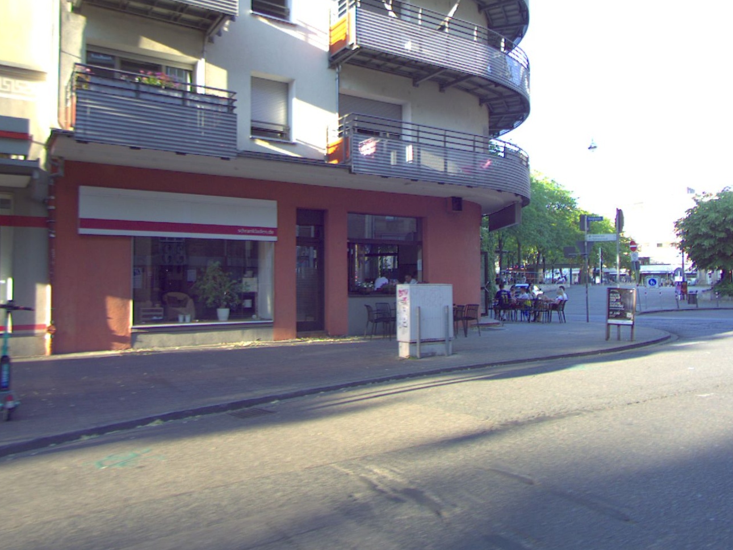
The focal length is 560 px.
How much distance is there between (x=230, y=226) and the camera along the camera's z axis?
12.4 metres

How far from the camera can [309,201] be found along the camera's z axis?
1375cm

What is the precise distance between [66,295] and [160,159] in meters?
3.23

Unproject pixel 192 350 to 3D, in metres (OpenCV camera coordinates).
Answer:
(-3.34, 1.40, 10.48)

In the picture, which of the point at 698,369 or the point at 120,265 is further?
the point at 120,265

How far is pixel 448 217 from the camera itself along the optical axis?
1664 cm

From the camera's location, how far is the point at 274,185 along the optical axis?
43.3ft

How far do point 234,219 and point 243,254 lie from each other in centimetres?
167

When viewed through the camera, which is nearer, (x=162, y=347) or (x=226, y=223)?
(x=162, y=347)

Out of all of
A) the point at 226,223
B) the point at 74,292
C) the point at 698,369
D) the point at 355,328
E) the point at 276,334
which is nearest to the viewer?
the point at 698,369

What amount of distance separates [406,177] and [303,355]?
5.88 metres

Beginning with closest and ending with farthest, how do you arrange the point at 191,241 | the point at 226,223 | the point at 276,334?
the point at 226,223
the point at 276,334
the point at 191,241

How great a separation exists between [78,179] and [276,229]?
4536mm

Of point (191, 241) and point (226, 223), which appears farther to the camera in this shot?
point (191, 241)

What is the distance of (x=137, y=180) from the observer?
1128cm

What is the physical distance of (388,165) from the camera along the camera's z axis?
13411 mm

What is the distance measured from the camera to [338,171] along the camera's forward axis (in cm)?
1326

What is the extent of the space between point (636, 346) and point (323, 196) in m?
7.80

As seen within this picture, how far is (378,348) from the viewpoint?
11545mm

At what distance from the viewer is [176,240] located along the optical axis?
15.7m

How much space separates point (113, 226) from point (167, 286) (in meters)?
4.81

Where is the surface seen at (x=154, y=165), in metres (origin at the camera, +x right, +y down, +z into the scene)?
(-4.53, -2.25, 11.47)

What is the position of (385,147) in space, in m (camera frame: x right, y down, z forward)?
(0.43, -2.91, 13.32)
